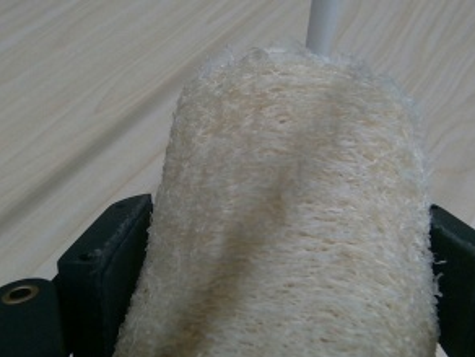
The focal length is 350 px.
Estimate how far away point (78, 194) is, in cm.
17.3
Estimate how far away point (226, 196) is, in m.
0.067
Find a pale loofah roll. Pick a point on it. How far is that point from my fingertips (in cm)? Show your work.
Where the fingertips would meet: at (269, 219), depth ≈ 11.4 cm
Pale loofah roll: at (283, 302), depth ≈ 5.7 cm
Ahead = object depth − fingertip depth = 5.7 − 11.4 = -5.7 cm
Right of the fingertips ≈ -0.2 cm
Down from the fingertips ≈ 1.0 cm
Distance = √(ahead² + right² + down²) = √((-5.7)² + (-0.2)² + 1.0²) = 5.8 cm
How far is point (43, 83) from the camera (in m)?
0.212
